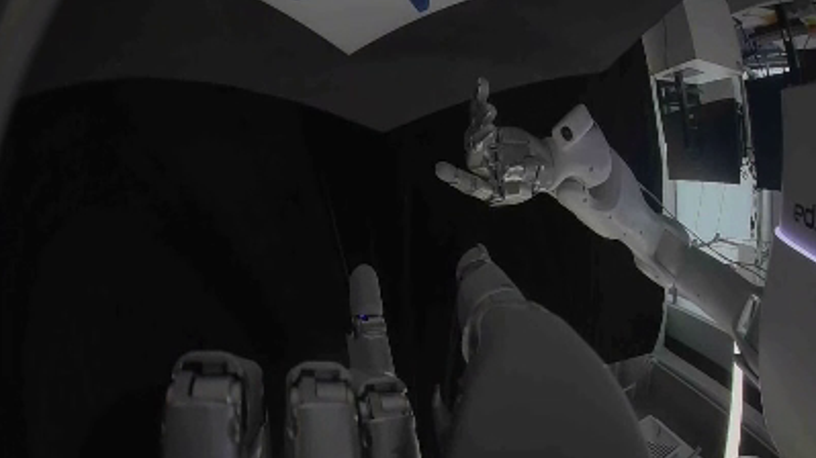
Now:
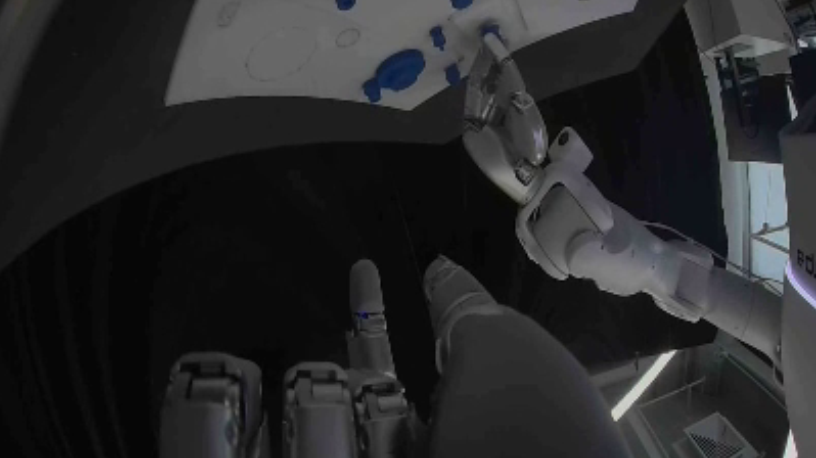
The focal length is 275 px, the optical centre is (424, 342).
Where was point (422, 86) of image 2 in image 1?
[370, 5]
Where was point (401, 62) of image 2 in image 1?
out of view
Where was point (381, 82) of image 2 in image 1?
out of view
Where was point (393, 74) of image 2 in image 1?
out of view
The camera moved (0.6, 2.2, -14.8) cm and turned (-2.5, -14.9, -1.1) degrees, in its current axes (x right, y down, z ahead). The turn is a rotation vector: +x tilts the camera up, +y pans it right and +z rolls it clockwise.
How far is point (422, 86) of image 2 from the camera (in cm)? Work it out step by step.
Same point in image 1: (370, 5)
Lens distortion: too large to triangulate
Estimated depth ≈ 34.7 cm
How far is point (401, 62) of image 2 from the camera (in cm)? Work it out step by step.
Same point in image 1: out of view, so can't triangulate
Estimated depth ≈ 24.8 cm
